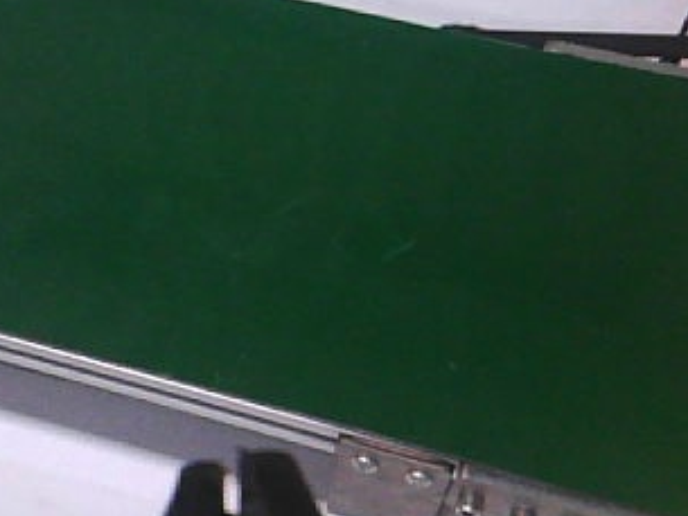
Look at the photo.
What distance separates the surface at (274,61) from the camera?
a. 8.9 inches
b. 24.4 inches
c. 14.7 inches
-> c. 14.7 inches
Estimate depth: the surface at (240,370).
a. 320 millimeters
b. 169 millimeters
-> a. 320 millimeters
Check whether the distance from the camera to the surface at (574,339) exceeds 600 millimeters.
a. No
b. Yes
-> a. No
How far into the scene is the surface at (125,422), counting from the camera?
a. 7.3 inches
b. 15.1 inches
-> b. 15.1 inches
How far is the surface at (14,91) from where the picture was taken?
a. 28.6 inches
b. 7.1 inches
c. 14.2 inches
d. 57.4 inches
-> c. 14.2 inches
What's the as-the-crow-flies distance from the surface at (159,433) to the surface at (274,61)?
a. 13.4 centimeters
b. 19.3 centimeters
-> a. 13.4 centimeters
